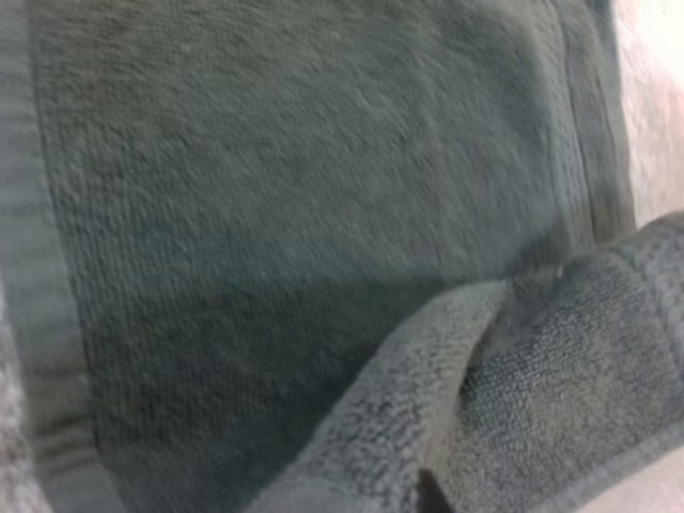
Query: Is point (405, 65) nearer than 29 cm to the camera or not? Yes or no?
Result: Yes
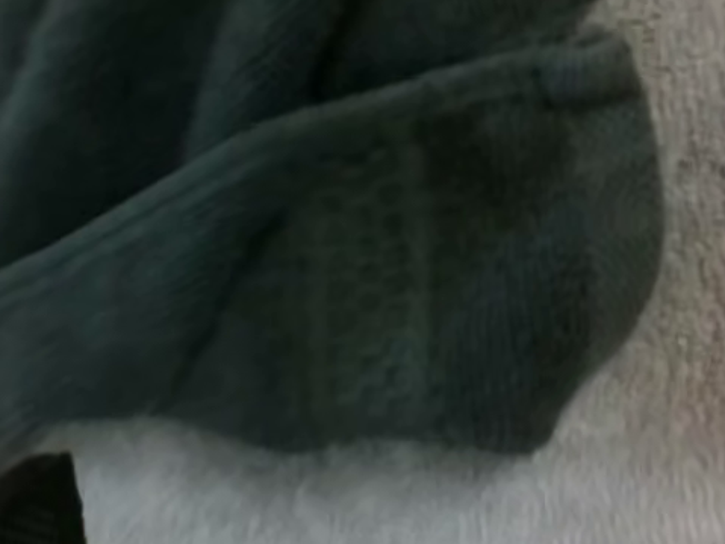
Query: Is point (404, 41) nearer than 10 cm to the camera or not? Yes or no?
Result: No
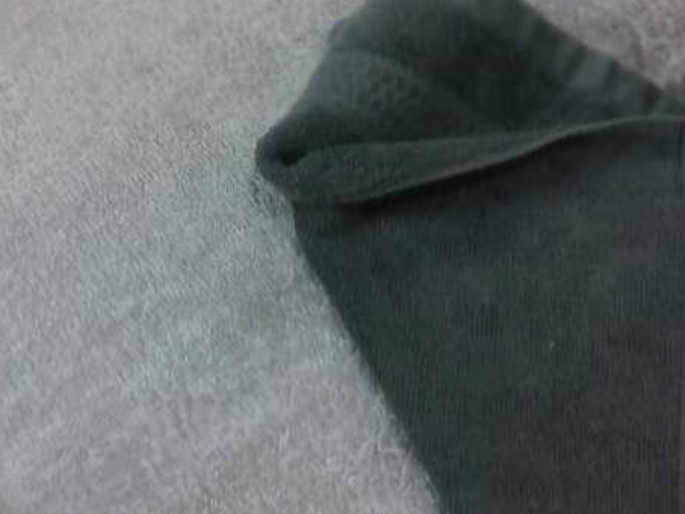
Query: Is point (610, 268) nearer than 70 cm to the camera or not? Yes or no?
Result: Yes
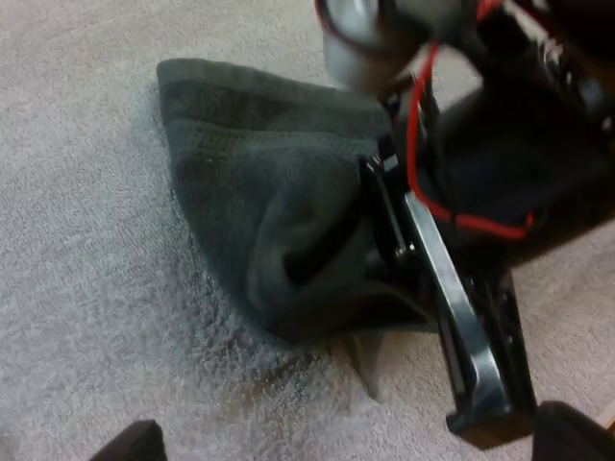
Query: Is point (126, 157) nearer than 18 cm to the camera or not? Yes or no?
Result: No
